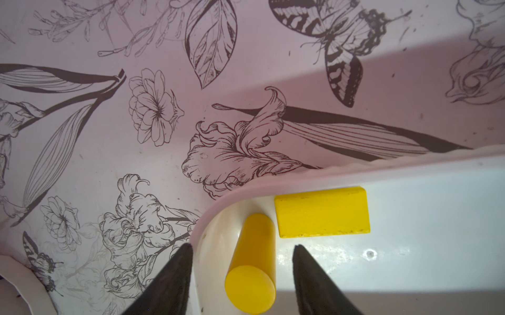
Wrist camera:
[request] distance from camera to the yellow cylinder seen at column 250, row 282 (cm)?
[reply] 10.1 centimetres
[request] From the wrist cam's point of view, where is the yellow cylinder seen at column 250, row 282 relative to the gripper's aim, horizontally and vertically (cm)?
[reply] 0.3 centimetres right / 1.8 centimetres down
